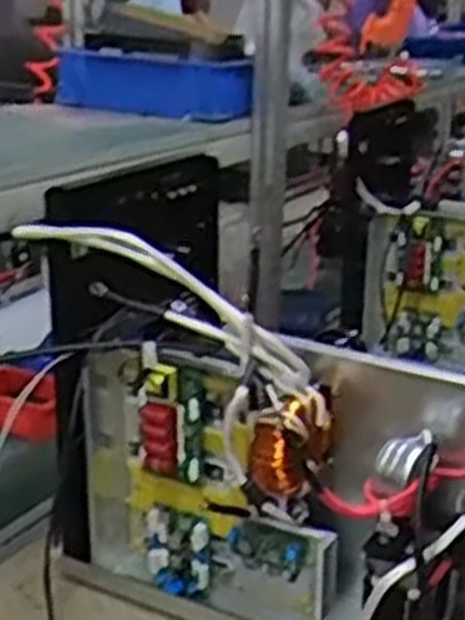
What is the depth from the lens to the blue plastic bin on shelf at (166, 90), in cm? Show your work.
Edge pixels: (57, 79), (251, 91)
Real span across the line of sight ≈ 27.5 cm
Span in pixels = √((251 - 57)² + (91 - 79)²) = 194 px
Focal length ≈ 1020 px
Distance = focal length × real span / span in pixels = 1020 × 27.5 / 194 = 144.6 cm
